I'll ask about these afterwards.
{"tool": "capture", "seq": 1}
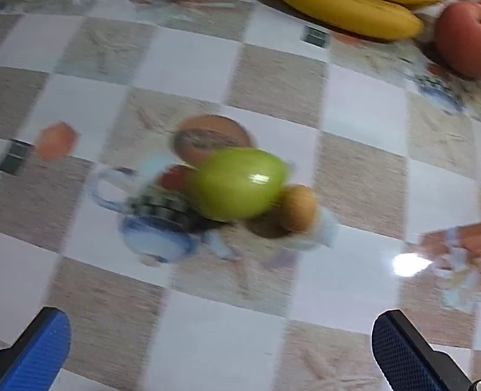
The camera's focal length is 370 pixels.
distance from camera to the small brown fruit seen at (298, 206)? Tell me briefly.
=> Looks like 19.6cm.
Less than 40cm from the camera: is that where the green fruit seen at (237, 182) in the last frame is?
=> yep
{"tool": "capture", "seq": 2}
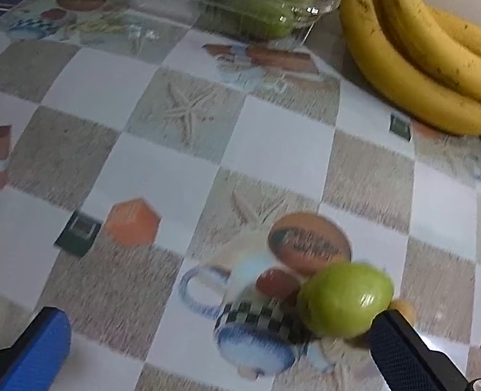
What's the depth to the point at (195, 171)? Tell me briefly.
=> It's 22.4cm away.
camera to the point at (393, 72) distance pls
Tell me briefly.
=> It's 26.5cm away.
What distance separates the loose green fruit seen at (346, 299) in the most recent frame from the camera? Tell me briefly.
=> Somewhere near 16.8cm.
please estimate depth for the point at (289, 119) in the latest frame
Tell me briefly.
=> The depth is 25.4cm.
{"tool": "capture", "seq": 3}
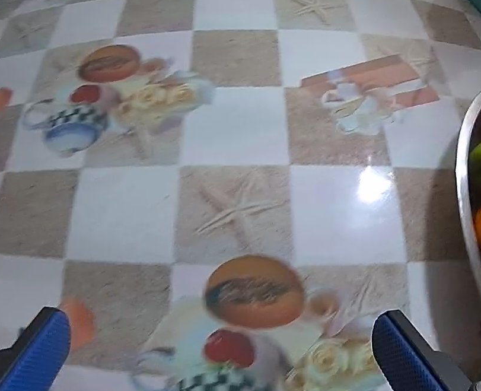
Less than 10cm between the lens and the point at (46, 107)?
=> nope
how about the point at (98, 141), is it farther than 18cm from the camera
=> yep
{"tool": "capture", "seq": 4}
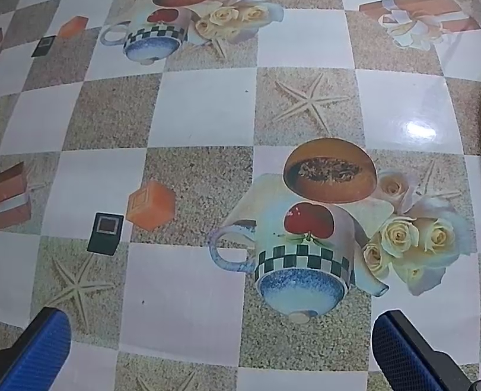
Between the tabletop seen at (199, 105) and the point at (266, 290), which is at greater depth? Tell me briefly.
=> That would be the tabletop seen at (199, 105).
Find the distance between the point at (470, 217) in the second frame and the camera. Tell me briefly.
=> The depth is 24.8cm.
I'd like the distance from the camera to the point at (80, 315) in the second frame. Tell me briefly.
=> That's 17.4cm.
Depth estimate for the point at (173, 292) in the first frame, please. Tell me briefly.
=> Somewhere near 19.3cm.
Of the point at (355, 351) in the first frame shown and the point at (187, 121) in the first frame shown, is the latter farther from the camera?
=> yep
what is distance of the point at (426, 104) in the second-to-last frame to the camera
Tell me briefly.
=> 24.1cm or so.
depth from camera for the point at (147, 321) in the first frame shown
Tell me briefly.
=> It's about 18.5cm away.
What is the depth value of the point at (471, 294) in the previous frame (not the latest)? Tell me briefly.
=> I'd say 18.6cm.
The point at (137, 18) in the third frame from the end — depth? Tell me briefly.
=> Close to 28.4cm.
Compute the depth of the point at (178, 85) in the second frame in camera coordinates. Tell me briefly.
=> Somewhere near 25.0cm.
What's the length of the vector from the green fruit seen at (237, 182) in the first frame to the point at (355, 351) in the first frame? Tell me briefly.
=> Looks like 11.8cm.
